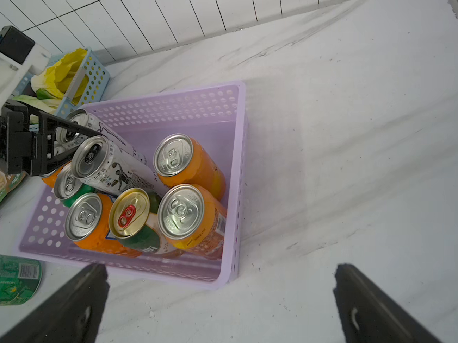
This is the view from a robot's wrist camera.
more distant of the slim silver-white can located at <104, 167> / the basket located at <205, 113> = The basket.
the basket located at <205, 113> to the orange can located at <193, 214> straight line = 0.21 meters.
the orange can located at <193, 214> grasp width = 0.07 meters.
